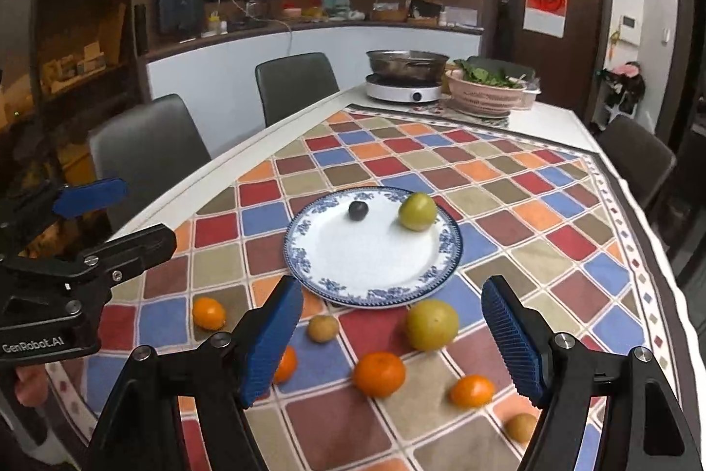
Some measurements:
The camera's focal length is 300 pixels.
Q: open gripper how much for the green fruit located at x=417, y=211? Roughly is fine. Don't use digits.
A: Five centimetres
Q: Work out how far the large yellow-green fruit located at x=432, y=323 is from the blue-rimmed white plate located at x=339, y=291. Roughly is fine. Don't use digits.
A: Eleven centimetres
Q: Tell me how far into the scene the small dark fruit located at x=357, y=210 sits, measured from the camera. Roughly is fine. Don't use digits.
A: Forty centimetres
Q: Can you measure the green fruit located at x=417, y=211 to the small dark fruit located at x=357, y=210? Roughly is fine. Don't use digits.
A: Eight centimetres
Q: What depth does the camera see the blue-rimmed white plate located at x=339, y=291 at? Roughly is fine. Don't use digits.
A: Twenty-nine centimetres
